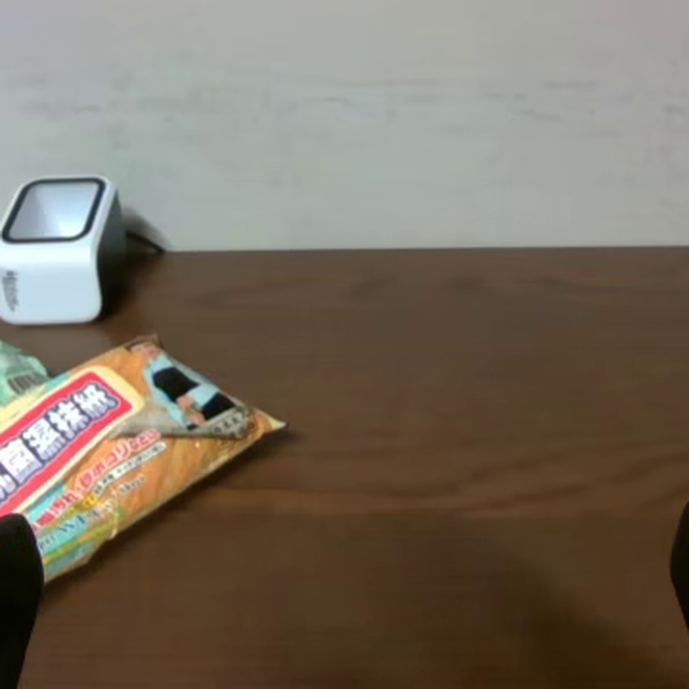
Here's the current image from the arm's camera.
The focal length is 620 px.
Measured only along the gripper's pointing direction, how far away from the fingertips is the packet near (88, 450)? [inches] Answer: 7.0 inches
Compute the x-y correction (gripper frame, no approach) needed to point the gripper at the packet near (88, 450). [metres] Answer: left: 0.125 metres, down: 0.101 metres
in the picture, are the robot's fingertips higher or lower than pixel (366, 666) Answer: higher
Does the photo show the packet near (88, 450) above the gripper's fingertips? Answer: yes
